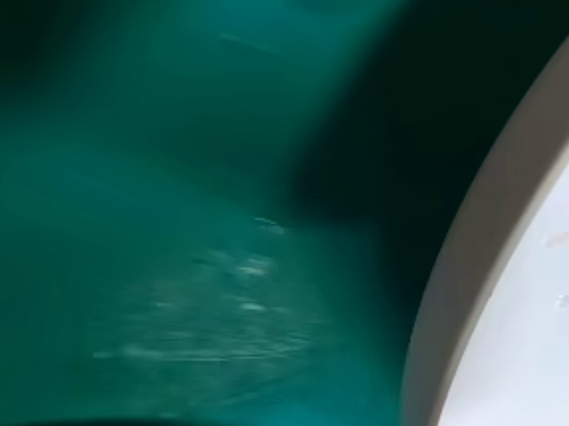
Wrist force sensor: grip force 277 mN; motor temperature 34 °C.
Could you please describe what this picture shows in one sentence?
A blurry close-up shows a dark green, slightly shiny surface with pale scuff-like marks and shadows, and part of a pale object with a curved edge on the right.
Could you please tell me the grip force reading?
277 mN
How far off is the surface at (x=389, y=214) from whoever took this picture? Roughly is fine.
12 cm.
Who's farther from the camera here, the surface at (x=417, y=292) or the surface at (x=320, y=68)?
The surface at (x=417, y=292).
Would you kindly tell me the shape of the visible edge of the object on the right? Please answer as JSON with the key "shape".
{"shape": "curved"}
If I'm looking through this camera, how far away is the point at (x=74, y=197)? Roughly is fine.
11 cm.
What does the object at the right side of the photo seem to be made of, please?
It seems to be made of smooth, hard plastic, though the photo doesn't make that certain.
